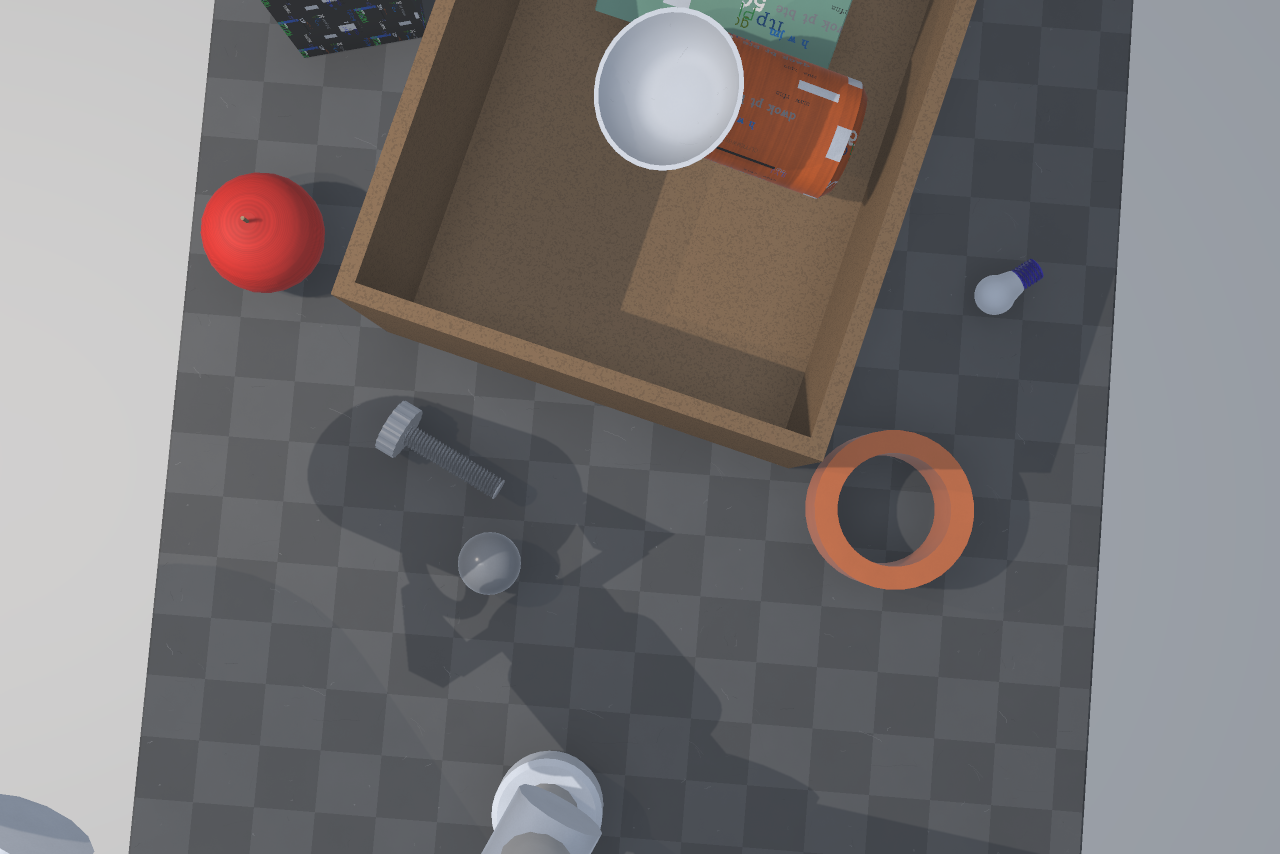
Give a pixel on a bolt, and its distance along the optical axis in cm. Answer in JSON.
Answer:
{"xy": [430, 448], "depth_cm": 88.3}

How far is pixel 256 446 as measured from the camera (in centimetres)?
91.0

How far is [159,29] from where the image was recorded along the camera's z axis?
168.7cm

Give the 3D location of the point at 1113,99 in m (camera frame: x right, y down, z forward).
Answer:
(0.340, -0.235, 0.925)

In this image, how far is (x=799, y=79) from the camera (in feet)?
2.656

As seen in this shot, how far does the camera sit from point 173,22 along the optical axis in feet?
5.536

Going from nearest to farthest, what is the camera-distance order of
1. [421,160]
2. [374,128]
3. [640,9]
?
[421,160]
[640,9]
[374,128]

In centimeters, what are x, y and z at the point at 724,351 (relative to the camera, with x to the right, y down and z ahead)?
(6.0, -5.3, 91.1)

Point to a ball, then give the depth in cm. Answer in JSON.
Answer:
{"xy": [489, 563], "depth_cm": 86.3}

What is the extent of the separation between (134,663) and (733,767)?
1.029m

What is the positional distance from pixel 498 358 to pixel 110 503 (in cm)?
104.5

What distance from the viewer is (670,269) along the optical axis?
914 millimetres

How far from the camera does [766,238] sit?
916 mm

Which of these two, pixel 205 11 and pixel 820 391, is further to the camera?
pixel 205 11

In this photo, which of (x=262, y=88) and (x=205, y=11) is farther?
(x=205, y=11)

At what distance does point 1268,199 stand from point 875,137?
3.284 feet

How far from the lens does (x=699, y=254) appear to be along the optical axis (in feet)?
3.002

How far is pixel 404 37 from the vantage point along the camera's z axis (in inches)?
36.23

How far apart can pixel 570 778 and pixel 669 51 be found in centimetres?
47.6
